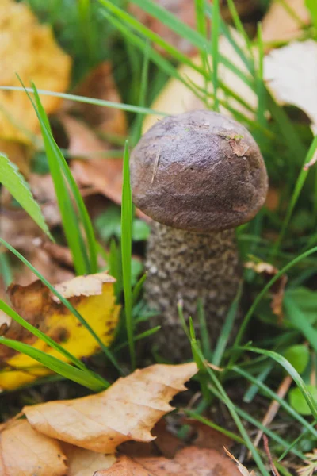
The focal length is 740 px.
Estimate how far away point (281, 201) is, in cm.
34.4
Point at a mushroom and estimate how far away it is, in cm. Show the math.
Position in the image: (194, 217)
Endpoints: (182, 358), (204, 110)
Span in pixels = sqrt((204 - 182)^2 + (358 - 110)^2) = 249 px
True span ≈ 8.6 cm
Depth = focal length * true span / span in pixels = 740 * 8.6 / 249 = 25.6 cm
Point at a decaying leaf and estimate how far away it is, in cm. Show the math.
Position in the image: (113, 410)
Endpoints: (42, 432), (196, 372)
Span in pixels = sqrt((196 - 42)^2 + (432 - 372)^2) = 165 px
True span ≈ 5.8 cm
Depth = focal length * true span / span in pixels = 740 * 5.8 / 165 = 26.0 cm
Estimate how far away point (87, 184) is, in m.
0.358
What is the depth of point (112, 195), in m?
0.355
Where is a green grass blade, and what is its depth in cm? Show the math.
Position in the image: (127, 251)
Endpoints: (126, 142), (132, 369)
Span in pixels = sqrt((132 - 126)^2 + (369 - 142)^2) = 227 px
True span ≈ 7.9 cm
Depth = focal length * true span / span in pixels = 740 * 7.9 / 227 = 25.8 cm
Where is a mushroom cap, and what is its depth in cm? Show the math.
Position in the image: (198, 172)
Endpoints: (130, 163), (266, 182)
Span in pixels = sqrt((266 - 130)^2 + (182 - 163)^2) = 137 px
True span ≈ 4.7 cm
Depth = focal length * true span / span in pixels = 740 * 4.7 / 137 = 25.4 cm
